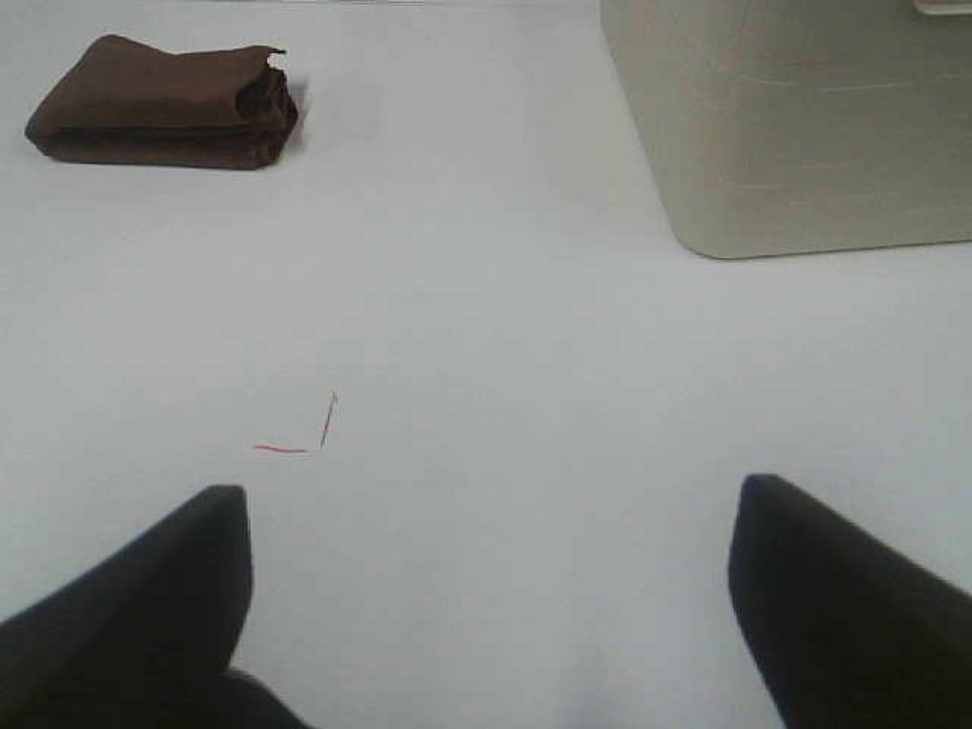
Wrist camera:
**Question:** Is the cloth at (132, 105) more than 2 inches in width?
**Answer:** yes

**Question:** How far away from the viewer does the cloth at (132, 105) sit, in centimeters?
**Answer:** 51.9

